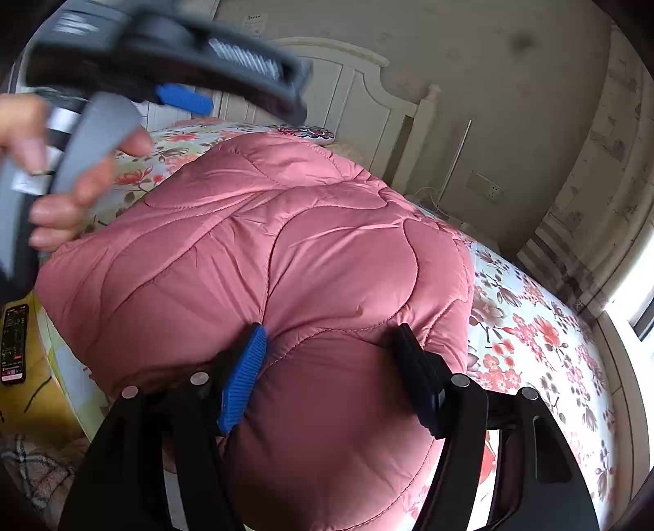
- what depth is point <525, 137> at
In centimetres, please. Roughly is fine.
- 75cm
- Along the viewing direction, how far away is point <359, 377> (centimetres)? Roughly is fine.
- 10cm
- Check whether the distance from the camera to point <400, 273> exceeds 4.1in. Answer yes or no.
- yes
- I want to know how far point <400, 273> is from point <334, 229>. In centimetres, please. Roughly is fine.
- 5cm
